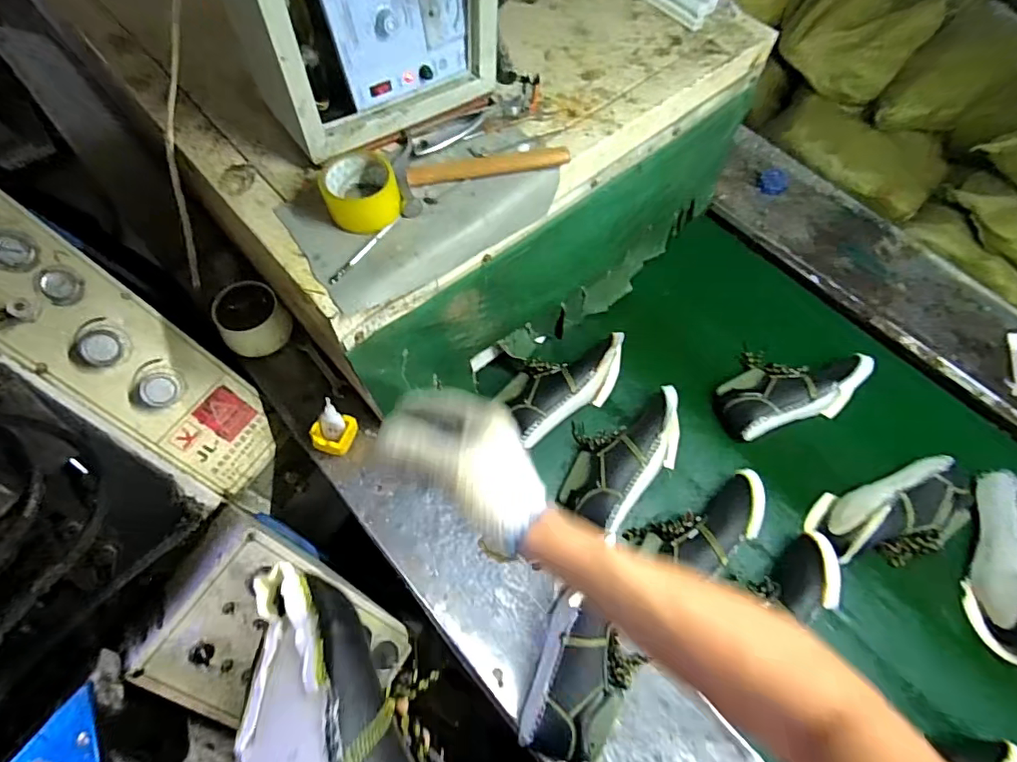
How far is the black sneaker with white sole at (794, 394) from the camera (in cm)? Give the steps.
Opposite edges: (714, 412), (875, 367)
Physical size: about 31.9 cm
Apparent size = sqrt((875 - 714)^2 + (412 - 367)^2) = 167 px
Focal length: about 520 px
Depth = focal length * physical size / apparent size = 520 * 31.9 / 167 = 99.3 cm
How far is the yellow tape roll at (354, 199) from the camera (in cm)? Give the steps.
Opposite edges: (320, 193), (401, 193)
Physical size: about 10.3 cm
Apparent size = 401 - 320 = 81 px
Depth = focal length * physical size / apparent size = 520 * 10.3 / 81 = 66.1 cm
